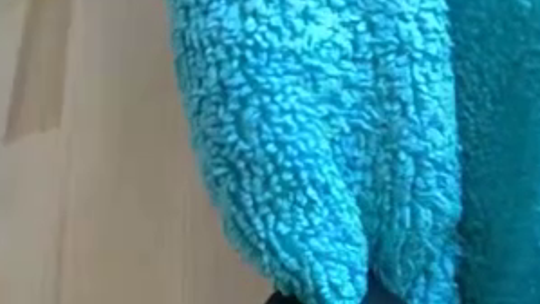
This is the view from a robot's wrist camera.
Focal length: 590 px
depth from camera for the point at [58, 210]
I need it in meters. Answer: approximately 0.153 m
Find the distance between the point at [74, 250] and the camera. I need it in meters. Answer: approximately 0.147 m
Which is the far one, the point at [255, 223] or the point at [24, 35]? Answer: the point at [24, 35]
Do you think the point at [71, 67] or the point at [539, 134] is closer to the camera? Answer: the point at [539, 134]
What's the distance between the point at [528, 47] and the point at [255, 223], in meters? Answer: approximately 0.057 m
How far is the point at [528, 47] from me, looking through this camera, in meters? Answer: approximately 0.105 m
